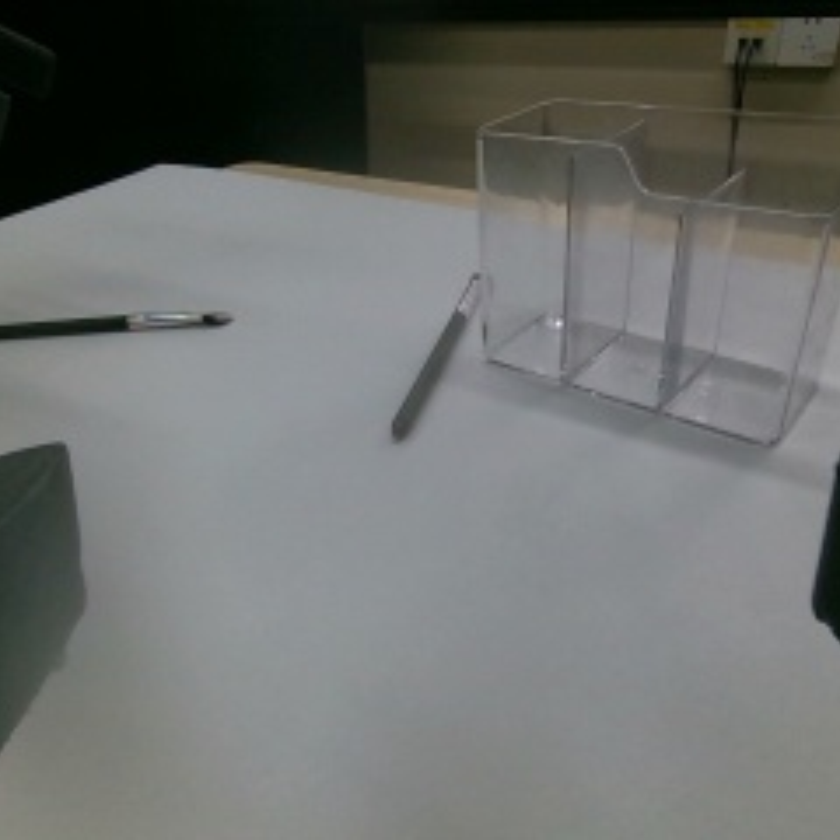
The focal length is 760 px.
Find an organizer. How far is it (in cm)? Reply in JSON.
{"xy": [673, 215], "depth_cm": 25.3}
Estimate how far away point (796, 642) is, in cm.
20.1
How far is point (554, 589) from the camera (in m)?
0.23
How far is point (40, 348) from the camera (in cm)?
39.7
